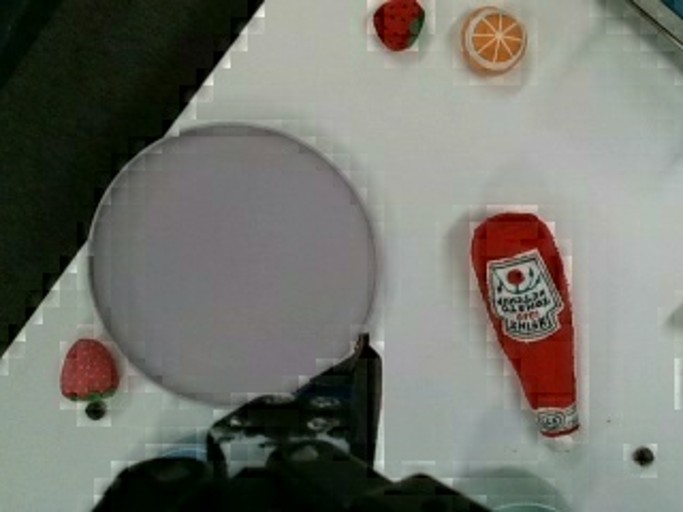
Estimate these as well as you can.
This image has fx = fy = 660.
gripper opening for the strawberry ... 4.3 cm
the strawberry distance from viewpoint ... 51.9 cm
